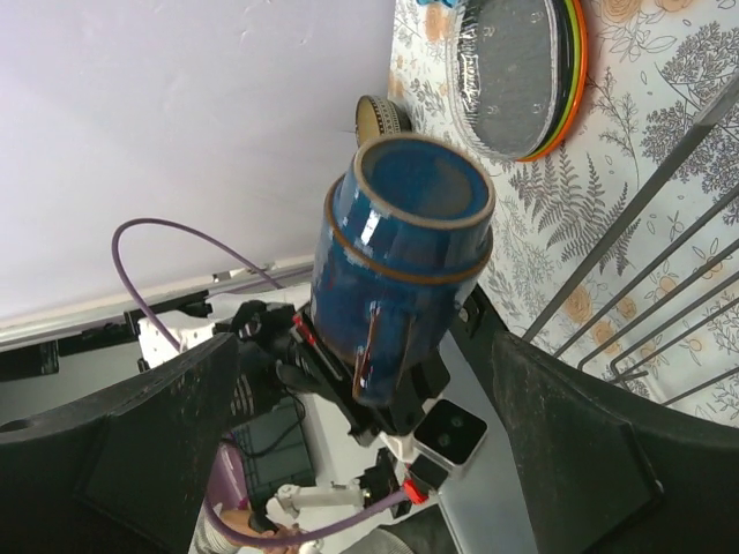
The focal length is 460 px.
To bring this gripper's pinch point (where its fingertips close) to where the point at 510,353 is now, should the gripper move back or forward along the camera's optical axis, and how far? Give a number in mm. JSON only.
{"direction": "back", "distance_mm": 20}

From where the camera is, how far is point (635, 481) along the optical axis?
0.07 m

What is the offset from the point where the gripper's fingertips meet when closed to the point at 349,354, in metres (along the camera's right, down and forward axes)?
(-0.007, 0.011, 0.036)

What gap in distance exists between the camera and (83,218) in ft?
2.40

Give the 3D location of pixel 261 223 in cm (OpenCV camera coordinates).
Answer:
(-20.5, -11.1, 86.0)

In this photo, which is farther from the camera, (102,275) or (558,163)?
(102,275)

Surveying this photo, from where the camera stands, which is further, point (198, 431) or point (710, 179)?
point (710, 179)

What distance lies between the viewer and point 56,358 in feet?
3.27

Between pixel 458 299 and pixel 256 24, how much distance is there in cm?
59.0

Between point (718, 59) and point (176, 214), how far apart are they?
750 mm

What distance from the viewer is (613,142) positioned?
32.6 cm

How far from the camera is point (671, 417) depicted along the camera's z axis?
7.8cm

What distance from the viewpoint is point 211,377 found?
122mm

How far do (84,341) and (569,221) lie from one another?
101.6 centimetres

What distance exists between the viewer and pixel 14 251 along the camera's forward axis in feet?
2.42

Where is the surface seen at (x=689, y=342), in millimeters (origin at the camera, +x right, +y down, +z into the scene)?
(216, 41, 303)

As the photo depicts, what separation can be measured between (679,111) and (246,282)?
2.608 ft

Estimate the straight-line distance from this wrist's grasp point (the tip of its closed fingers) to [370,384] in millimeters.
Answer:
29

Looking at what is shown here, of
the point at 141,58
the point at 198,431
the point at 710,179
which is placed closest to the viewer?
the point at 198,431

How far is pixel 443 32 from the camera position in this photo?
0.51m

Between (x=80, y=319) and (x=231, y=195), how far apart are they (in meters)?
0.40

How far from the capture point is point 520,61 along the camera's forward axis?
1.205 ft

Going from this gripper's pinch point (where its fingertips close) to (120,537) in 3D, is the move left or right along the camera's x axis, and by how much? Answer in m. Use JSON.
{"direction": "left", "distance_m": 0.042}

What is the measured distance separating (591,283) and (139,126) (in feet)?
2.07

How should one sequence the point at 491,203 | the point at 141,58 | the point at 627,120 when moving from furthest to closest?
the point at 141,58 > the point at 627,120 > the point at 491,203

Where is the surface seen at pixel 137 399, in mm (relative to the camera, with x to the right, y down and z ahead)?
(-45, 23, 87)

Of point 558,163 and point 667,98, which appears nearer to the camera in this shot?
point 667,98
